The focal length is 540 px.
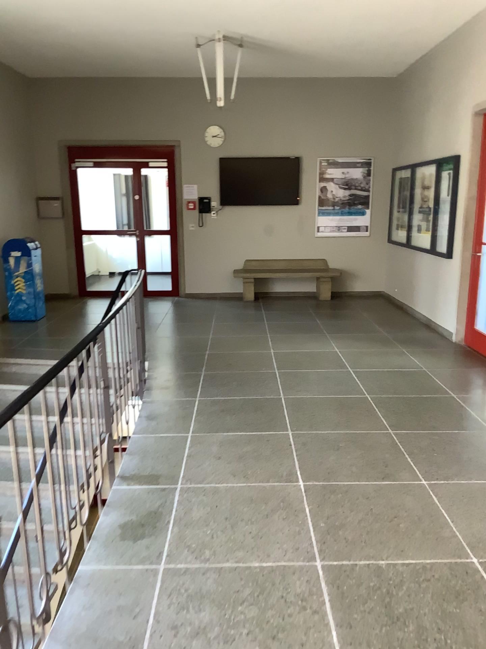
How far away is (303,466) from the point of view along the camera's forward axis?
320 cm

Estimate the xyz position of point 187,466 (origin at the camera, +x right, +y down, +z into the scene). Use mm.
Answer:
(-331, 900, 3254)

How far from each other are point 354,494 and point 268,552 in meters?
0.67

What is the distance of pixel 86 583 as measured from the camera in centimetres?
224

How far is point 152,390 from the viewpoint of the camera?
4.55 meters

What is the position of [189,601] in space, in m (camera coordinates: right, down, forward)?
(-0.21, 1.13, 2.14)

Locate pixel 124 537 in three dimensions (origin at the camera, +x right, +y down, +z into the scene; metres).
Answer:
(-0.56, 1.05, 2.56)

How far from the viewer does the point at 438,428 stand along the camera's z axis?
3.68 meters

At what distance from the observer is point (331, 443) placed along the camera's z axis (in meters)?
3.49

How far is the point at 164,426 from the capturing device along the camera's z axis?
12.6 feet

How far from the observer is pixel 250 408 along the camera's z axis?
4137 mm

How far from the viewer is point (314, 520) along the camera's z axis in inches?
105

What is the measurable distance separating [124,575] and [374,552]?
3.62 ft

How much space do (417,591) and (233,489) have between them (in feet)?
3.65

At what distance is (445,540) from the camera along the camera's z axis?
249 cm
